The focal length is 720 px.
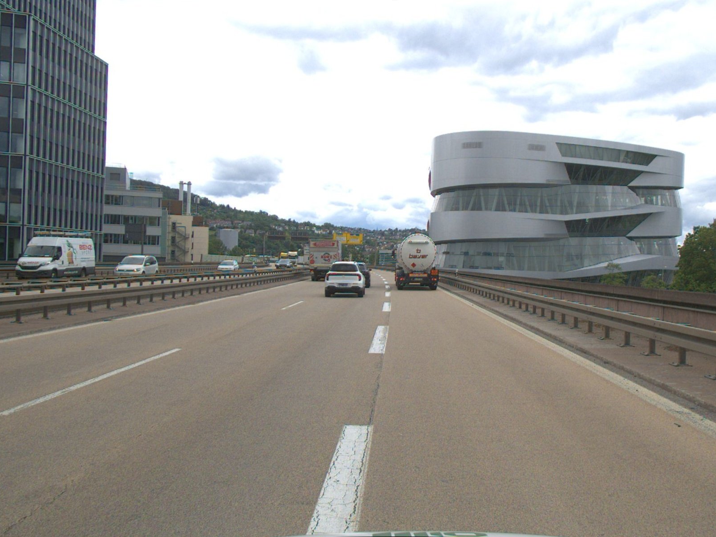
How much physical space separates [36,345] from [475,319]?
37.9 feet

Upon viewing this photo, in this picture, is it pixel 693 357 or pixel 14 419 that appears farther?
pixel 693 357

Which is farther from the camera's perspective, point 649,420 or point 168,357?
point 168,357

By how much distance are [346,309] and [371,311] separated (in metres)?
1.00

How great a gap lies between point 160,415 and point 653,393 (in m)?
5.82

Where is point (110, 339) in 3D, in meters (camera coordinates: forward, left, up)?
(14.81, 4.98, -1.36)

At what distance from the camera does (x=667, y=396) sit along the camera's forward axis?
8.56 metres

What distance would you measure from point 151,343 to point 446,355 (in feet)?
18.8

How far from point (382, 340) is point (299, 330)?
2911 mm

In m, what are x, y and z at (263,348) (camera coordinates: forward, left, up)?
(13.44, 1.74, -1.41)

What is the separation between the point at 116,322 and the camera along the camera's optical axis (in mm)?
18730

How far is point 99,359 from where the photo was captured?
1188 centimetres

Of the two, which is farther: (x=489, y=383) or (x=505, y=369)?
(x=505, y=369)

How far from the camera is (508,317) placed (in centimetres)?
2133

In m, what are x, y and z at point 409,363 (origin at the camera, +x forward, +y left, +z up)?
(11.51, -0.82, -1.44)

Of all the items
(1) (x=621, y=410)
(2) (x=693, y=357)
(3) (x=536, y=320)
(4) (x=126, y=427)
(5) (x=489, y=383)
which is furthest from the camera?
(3) (x=536, y=320)

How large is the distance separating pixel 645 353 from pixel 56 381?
9.22 meters

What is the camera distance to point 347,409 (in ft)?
25.6

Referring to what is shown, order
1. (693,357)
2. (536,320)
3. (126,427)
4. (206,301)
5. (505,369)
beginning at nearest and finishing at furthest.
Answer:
1. (126,427)
2. (505,369)
3. (693,357)
4. (536,320)
5. (206,301)

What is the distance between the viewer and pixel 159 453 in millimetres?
6058

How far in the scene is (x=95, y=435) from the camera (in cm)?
663

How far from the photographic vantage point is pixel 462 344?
14.2 m

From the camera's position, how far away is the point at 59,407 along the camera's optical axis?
794 cm
